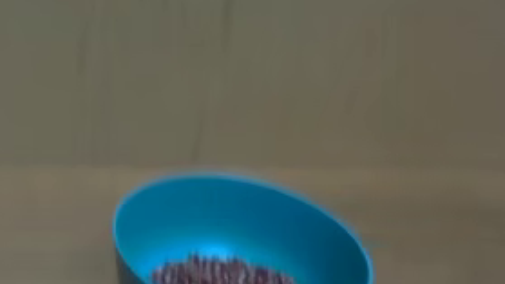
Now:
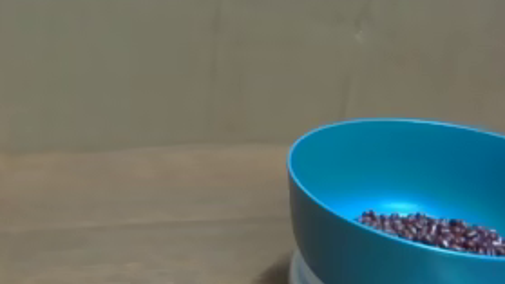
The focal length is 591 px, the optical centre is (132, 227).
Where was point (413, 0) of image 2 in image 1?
[260, 48]
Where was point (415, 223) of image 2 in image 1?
[229, 270]
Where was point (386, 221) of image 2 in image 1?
[203, 268]
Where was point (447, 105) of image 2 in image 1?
[289, 141]
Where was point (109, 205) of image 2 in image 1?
out of view
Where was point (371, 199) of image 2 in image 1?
[196, 244]
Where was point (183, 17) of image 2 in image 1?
[48, 48]
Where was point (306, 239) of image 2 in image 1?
out of view
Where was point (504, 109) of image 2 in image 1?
[336, 146]
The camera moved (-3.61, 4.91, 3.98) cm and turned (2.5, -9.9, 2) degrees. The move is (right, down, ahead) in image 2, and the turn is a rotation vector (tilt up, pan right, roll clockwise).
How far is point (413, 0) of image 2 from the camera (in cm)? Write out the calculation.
Same point in image 1: (260, 48)
Lens distortion: small
With the camera's turn undone = (260, 48) rotated by (-2.5, 9.9, -2) degrees = (363, 61)
Shift in y = 61 - 0 = 61 px
Pixels from centre = 61 - 227 = -166 px
Depth = (focal length · move down - pixels from centre · move ahead) / shift = (591 · 4.91 - (-166) · 3.98) / 61 = (2901.81 - (-660.68)) / 61 = 3562.49 / 61 = 58.4 cm
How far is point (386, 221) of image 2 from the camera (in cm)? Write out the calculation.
Same point in image 1: (203, 268)
Lens distortion: small
With the camera's turn undone = (203, 268) rotated by (-2.5, 9.9, -2) degrees = (312, 292)
Shift in x = 312 - 386 = -74 px
Pixels from centre = 312 - 132 = 180 px
Depth = (focal length · move right - pixels from centre · move ahead) / shift = (591 · (-3.61) - 180 · 3.98) / (-74) = (-2133.51 - 716.4) / (-74) = -2849.91 / (-74) = 38.5 cm
